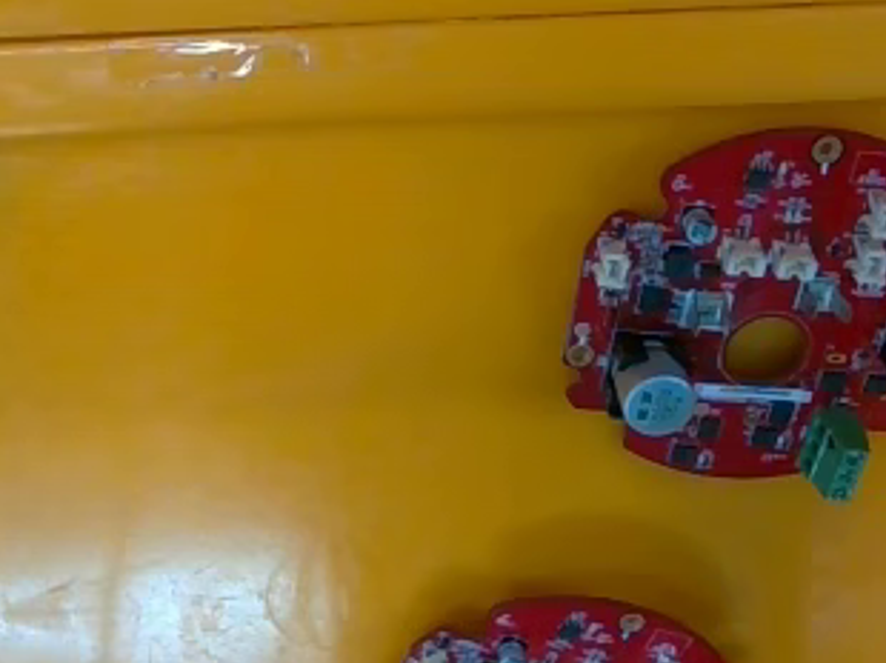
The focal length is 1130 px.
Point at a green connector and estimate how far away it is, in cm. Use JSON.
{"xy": [835, 447], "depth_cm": 25.4}
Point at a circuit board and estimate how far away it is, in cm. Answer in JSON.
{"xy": [835, 238], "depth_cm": 24.0}
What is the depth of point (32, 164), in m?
0.24
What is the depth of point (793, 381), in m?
0.26
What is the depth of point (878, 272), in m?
0.24
